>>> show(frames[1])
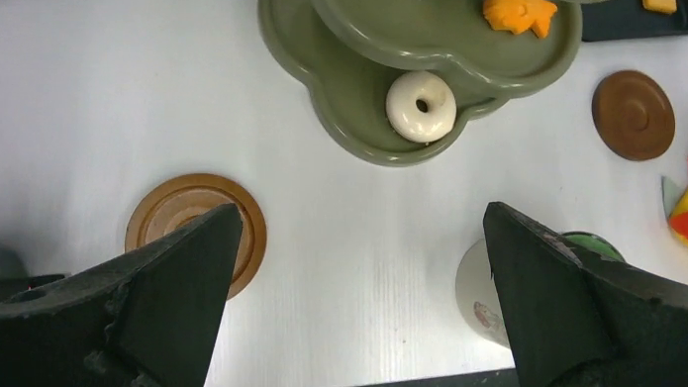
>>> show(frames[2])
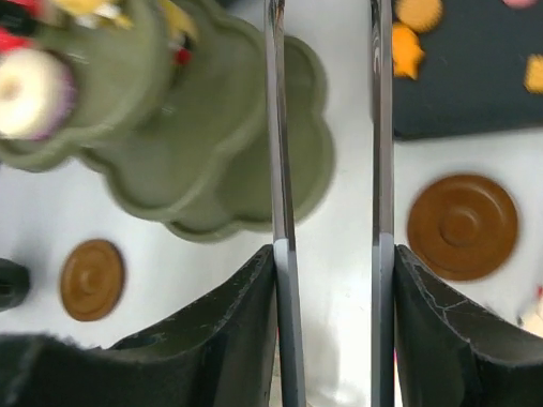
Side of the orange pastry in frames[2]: right.
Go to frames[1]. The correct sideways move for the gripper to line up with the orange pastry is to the right.
